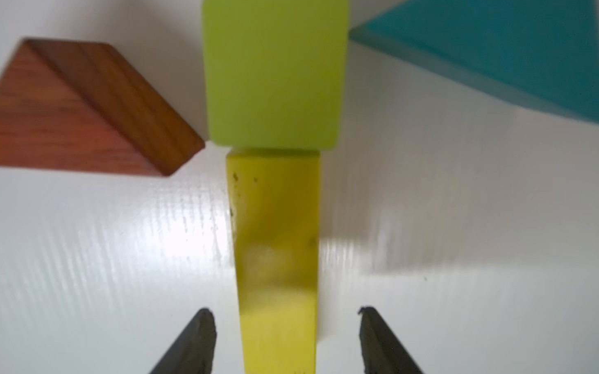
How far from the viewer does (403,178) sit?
0.107 m

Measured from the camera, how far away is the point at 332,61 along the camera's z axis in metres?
0.060

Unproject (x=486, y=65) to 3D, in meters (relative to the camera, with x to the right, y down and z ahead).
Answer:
(0.043, -0.027, 0.065)

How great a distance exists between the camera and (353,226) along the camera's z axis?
4.51 inches

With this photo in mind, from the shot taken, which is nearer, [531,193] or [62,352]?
[531,193]

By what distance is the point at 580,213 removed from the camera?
0.113m

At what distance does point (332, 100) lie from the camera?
0.063m

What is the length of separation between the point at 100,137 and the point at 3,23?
0.196 ft

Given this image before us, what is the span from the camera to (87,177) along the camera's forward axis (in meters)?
0.102

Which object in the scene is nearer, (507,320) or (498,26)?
(498,26)

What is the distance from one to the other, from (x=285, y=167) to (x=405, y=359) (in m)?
0.057

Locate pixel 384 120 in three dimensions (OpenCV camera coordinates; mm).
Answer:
(30, -22, 98)

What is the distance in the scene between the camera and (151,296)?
12.5 cm

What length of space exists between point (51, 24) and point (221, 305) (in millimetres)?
118

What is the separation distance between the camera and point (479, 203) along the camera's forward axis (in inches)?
4.39

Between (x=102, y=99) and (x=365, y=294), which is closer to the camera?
(x=102, y=99)

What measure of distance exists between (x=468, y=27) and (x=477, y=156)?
54 mm

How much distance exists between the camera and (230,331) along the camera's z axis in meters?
0.134

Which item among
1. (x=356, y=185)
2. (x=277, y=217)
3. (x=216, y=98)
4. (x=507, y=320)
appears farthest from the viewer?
(x=507, y=320)

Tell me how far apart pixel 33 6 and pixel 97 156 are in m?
0.057

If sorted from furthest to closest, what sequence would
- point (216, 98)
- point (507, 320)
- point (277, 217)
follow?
1. point (507, 320)
2. point (277, 217)
3. point (216, 98)

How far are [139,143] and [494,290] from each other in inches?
5.79

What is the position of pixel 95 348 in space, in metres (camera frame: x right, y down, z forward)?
(-0.101, 0.074, 0.135)
